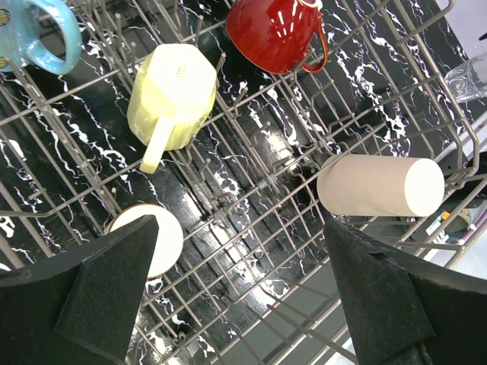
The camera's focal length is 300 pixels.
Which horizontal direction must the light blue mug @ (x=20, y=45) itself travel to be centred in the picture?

Right.

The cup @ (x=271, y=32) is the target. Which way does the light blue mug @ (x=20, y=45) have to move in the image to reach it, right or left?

Right.

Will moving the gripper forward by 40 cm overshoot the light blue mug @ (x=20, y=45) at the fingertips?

Yes.

